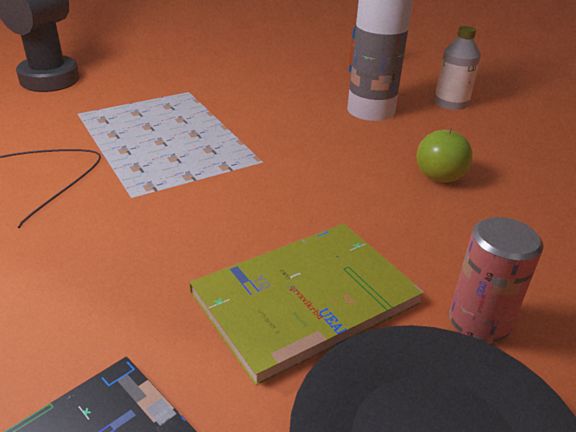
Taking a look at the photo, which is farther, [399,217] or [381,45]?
[381,45]

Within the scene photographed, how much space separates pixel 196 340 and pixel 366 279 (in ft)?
0.662

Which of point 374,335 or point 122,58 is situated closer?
point 374,335

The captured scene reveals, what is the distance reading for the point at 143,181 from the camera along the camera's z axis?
81.5cm

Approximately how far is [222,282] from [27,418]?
9.06 inches

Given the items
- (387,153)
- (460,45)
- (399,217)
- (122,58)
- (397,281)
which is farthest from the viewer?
(122,58)

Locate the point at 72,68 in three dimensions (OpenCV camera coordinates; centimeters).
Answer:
(-41.1, -28.1, 106.6)

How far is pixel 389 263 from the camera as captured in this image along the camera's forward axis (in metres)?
0.661

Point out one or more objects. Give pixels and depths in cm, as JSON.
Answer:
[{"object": "book", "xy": [302, 299], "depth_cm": 60.6}, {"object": "can", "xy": [495, 278], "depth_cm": 53.3}]

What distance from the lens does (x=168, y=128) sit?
0.951 m

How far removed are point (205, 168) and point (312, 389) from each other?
0.436 meters

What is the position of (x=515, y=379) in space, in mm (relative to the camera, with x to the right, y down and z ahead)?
(217, 156, 535)

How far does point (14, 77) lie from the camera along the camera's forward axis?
43.44 inches

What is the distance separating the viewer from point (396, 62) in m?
0.947

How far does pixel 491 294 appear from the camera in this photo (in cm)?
54.5

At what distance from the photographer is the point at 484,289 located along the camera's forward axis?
1.789 ft

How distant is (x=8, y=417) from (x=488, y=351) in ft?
1.496

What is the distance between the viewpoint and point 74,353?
0.558m
